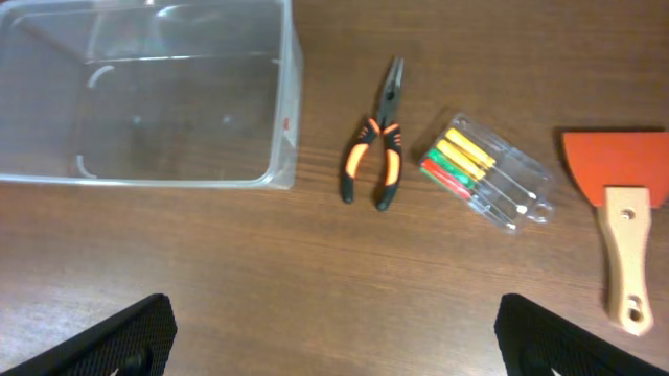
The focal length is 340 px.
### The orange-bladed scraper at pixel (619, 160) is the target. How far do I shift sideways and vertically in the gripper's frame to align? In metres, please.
The gripper should go 0.269 m to the right and 0.037 m down.

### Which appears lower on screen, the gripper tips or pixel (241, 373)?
Pixel (241, 373) is lower in the photo.

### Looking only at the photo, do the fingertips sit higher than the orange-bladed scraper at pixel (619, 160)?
No.

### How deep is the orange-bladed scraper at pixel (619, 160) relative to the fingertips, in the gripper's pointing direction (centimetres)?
22.8 cm from the fingertips.

